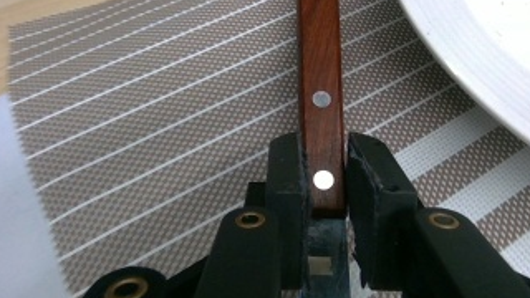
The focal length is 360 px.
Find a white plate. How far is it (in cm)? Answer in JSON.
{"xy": [525, 9], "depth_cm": 15.0}
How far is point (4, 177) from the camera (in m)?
0.123
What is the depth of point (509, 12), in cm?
14.9
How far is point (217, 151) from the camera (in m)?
0.129
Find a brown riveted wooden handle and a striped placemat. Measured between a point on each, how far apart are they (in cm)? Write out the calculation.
Brown riveted wooden handle: pixel (318, 0), depth ≈ 11.4 cm
Striped placemat: pixel (153, 73), depth ≈ 14.1 cm
Gap across the image ≈ 6.6 cm
Depth gap = 14.1 − 11.4 = 2.7 cm
Distance = √(gap across the image² + depth gap²) = √(6.6² + 2.7²) = 7.1 cm
